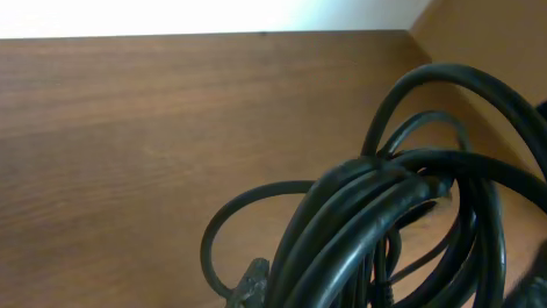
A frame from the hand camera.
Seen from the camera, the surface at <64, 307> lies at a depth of 32.4 centimetres.
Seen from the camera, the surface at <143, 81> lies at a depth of 49.8 centimetres.
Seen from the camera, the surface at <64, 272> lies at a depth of 33.9 centimetres.
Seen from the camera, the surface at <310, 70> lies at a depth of 65.3 centimetres.
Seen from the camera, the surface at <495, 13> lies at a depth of 74.7 centimetres.
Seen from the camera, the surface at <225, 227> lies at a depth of 42.3 centimetres.
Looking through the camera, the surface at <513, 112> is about 8.0 centimetres away.
